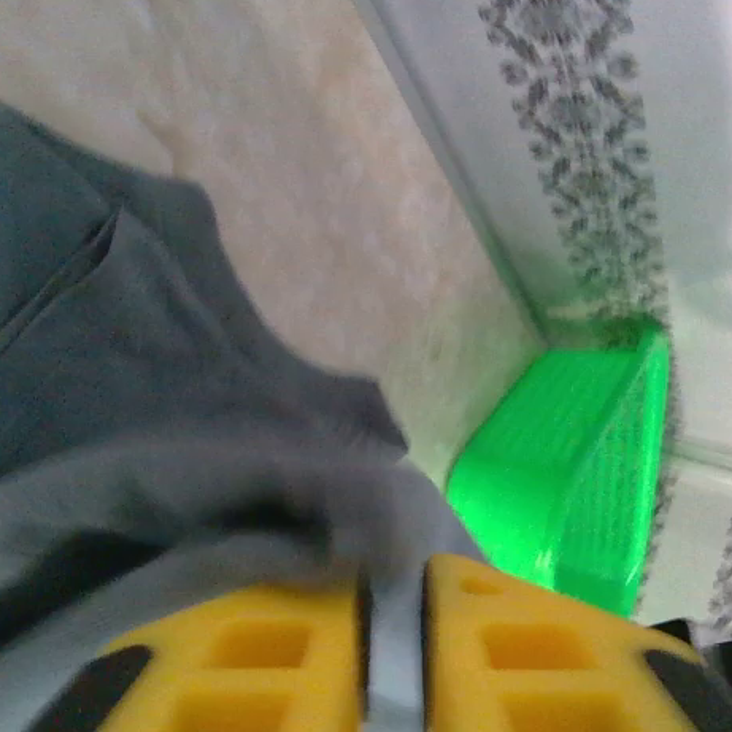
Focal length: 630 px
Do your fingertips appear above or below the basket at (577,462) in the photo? Below.
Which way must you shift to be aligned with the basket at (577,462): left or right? Right.
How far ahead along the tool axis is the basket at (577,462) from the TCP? 26.1 cm.
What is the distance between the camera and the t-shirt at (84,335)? 20.5 cm.
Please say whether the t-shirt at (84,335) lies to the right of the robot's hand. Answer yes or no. No.
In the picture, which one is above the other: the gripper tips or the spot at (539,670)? The gripper tips.
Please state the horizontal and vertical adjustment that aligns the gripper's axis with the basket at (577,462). Right: 11.6 cm, down: 16.5 cm.
